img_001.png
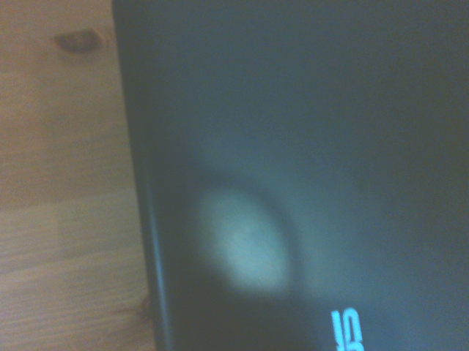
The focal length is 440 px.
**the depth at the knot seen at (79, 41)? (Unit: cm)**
23.0 centimeters

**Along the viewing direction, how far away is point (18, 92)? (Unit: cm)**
23.0 centimeters

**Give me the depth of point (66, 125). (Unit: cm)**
22.9 centimeters

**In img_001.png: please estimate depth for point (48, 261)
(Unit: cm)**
22.6 centimeters

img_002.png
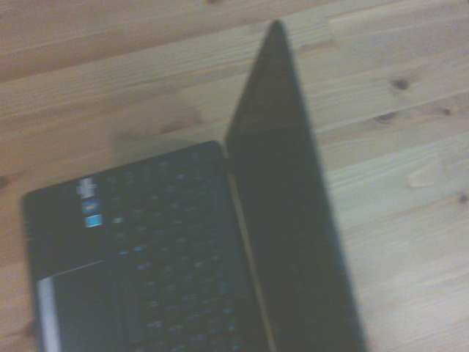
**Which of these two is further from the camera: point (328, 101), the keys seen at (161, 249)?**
point (328, 101)

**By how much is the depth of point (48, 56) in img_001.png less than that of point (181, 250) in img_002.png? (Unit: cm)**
19.9 centimeters

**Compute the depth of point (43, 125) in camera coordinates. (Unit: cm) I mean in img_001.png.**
22.9 centimeters

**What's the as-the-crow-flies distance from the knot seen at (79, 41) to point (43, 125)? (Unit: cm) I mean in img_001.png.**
4.7 centimeters

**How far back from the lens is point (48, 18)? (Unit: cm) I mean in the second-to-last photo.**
23.0 centimeters

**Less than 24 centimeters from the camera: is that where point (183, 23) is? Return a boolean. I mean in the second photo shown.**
false

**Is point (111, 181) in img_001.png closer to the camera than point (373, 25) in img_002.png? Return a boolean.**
true

